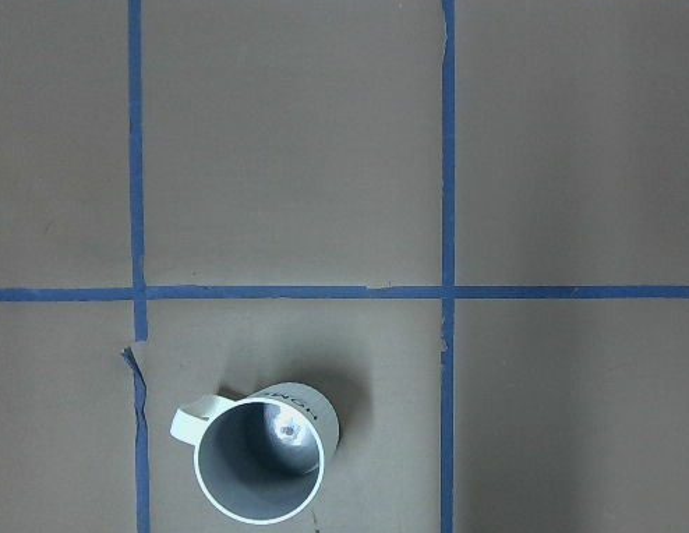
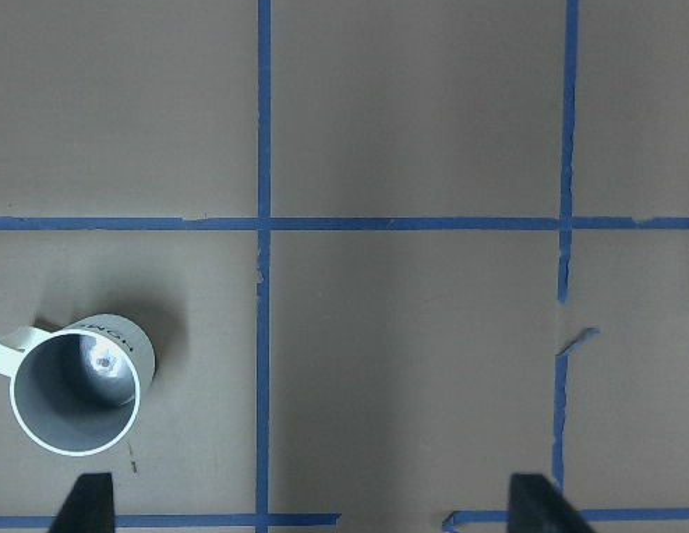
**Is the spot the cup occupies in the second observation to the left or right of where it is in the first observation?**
Left.

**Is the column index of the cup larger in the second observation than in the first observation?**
No.

